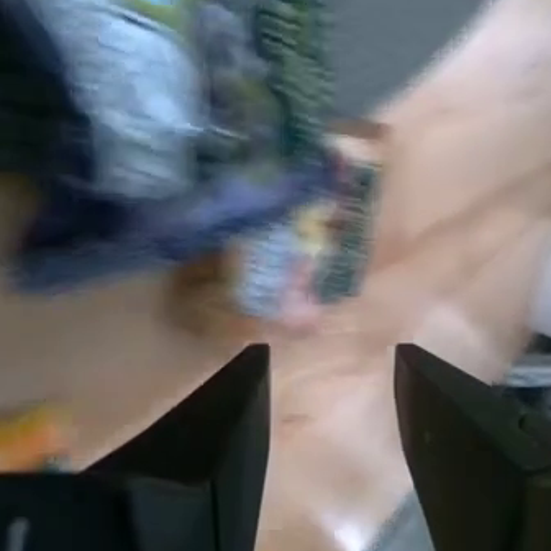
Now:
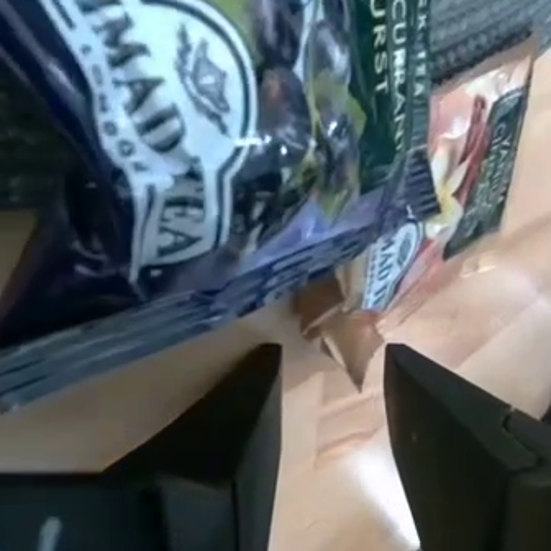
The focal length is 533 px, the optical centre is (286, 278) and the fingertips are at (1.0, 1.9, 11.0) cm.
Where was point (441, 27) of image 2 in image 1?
[335, 59]
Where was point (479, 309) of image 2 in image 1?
[379, 319]
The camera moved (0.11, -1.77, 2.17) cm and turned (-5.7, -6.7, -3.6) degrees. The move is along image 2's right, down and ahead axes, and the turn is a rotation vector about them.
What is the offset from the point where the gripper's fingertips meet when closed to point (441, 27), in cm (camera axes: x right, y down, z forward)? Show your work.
In image 1: (335, 59)
Lens distortion: small
Without the rotation = (335, 59) rotated by (5.7, 6.7, 3.6) degrees = (419, -5)
Disparity in y = -5 − 27 = -32 px
Pixels from centre = -5 − 278 = -283 px
Depth = (focal length × move down − pixels from centre × move ahead) ÷ disparity = (533 × (-1.77) − (-283) × 2.17) ÷ (-32) = (-943.41 − (-614.11)) ÷ (-32) = -329.3 ÷ (-32) = 10.3 cm
Right of the camera = (x − centre x) × depth ÷ focal length = (441 − 286) × 10.3 ÷ 533 = 3.0 cm
Down from the camera = (y − centre y) × depth ÷ focal length = (27 − 278) × 10.3 ÷ 533 = -4.9 cm
From the fingertips = (right, down, depth) − fingertips = (3.0, -4.9, 10.3) − (1.0, 1.9, 11.0) = (2.0, -6.8, -0.7) cm
Would closing now pinch that exact spot? no
